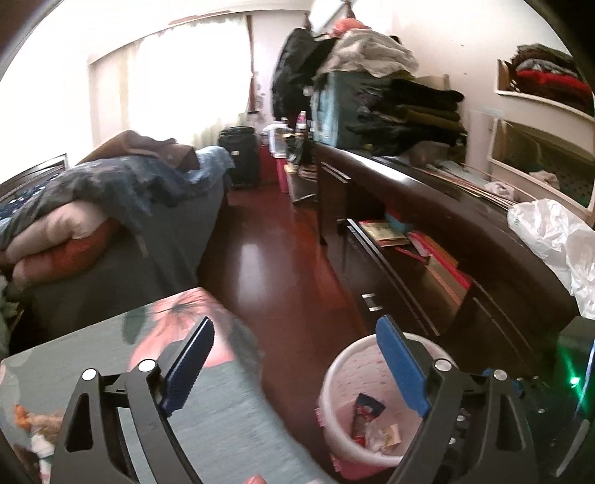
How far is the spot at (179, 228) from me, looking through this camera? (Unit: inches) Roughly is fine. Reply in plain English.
Somewhere near 32 in.
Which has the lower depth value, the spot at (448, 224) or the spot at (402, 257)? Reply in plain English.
Should be the spot at (448, 224).
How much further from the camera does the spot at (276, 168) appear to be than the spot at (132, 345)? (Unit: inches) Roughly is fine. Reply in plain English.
Something like 91 in.
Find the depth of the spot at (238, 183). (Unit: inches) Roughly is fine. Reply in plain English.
I'd say 99 in.
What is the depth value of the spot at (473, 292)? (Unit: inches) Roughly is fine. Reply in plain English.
Roughly 11 in from the viewpoint.
